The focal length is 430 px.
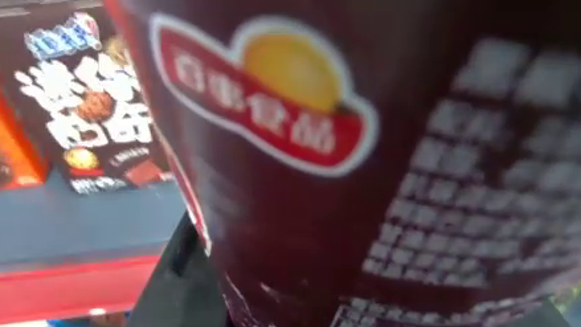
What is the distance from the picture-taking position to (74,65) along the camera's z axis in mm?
257

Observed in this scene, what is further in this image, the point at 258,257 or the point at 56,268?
the point at 56,268

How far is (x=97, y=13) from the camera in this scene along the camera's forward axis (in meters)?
0.240

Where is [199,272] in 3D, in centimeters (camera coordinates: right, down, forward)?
(-1.7, 2.0, 8.1)

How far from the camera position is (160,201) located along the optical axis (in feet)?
1.079

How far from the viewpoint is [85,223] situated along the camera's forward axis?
317 mm

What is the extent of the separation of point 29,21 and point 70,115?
0.063 m

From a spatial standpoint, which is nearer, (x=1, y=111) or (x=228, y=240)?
(x=228, y=240)

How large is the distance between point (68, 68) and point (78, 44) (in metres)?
0.018

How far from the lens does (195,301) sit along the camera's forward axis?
0.253 ft

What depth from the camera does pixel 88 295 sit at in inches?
11.94

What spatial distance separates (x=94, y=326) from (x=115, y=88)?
0.514m

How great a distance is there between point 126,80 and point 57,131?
64mm

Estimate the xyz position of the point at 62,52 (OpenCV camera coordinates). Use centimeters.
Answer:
(-13.0, -6.3, 25.0)

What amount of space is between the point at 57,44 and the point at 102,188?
12.0 centimetres

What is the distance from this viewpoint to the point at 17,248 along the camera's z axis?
303 millimetres

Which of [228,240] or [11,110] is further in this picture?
[11,110]

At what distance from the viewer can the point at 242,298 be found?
64 millimetres

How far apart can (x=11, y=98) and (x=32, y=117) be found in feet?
0.052

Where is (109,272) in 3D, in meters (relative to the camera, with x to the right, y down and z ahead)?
(-0.125, 0.074, 0.298)

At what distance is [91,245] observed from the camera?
304 mm
